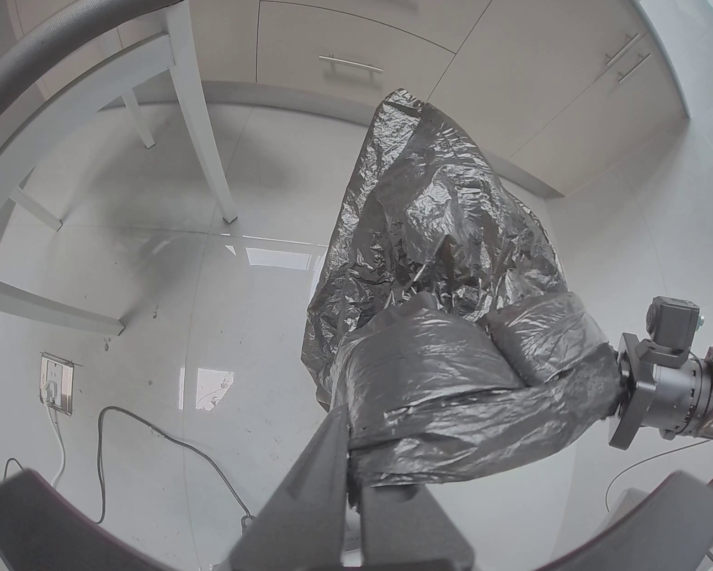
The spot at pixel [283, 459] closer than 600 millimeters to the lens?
yes
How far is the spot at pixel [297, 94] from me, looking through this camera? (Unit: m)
0.554 meters
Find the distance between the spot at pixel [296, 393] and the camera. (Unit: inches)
16.4 inches
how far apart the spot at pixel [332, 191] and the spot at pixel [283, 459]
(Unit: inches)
23.8 inches
